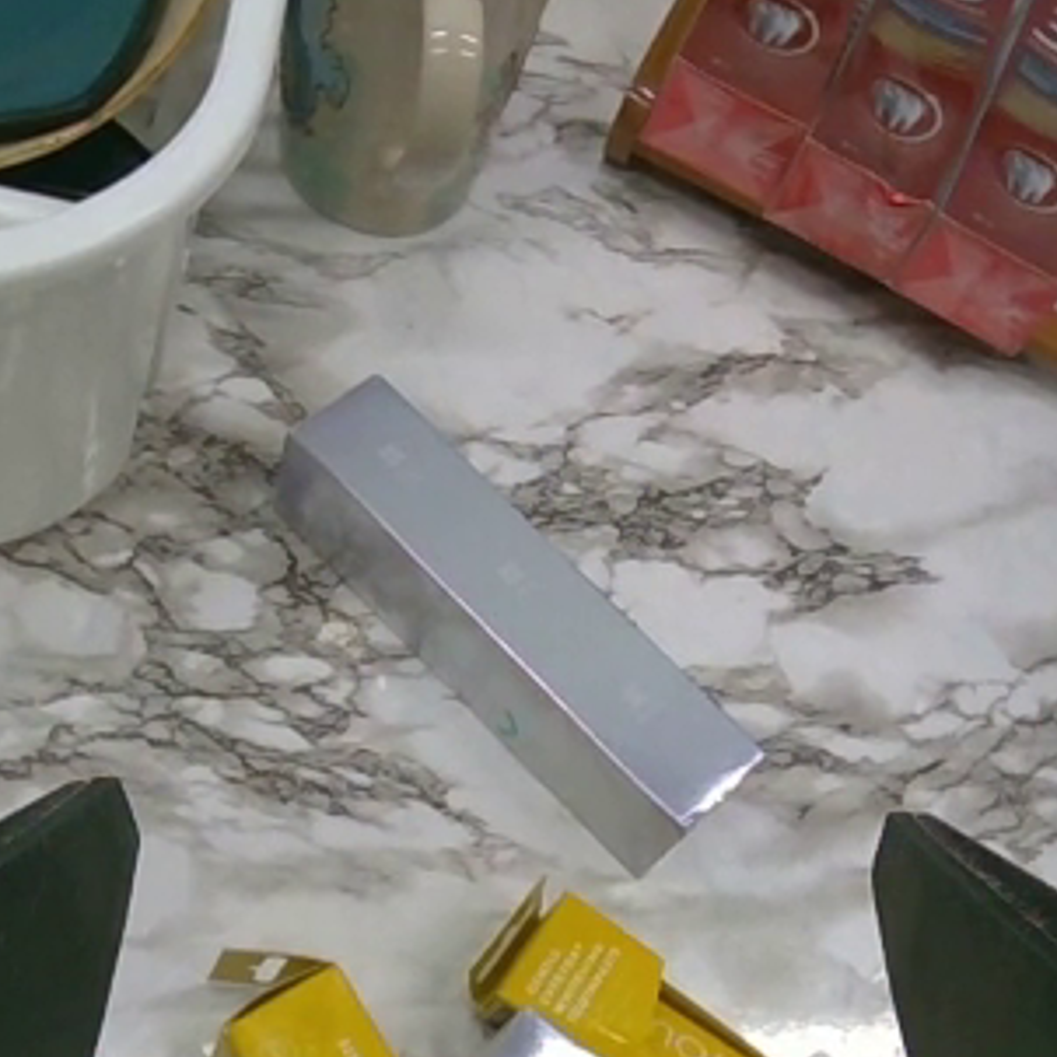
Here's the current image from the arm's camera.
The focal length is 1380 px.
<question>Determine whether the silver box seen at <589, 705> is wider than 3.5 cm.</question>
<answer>Yes.</answer>
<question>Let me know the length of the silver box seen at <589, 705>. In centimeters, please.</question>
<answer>Approximately 16.5 cm.</answer>
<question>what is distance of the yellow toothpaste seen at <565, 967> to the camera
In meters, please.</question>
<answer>Approximately 0.370 m.</answer>
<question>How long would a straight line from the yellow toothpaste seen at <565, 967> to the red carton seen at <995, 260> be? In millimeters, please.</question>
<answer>Approximately 308 mm.</answer>
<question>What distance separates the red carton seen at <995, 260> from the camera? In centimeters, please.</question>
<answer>Approximately 49.9 cm.</answer>
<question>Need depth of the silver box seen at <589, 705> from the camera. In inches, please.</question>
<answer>Approximately 15.6 in.</answer>
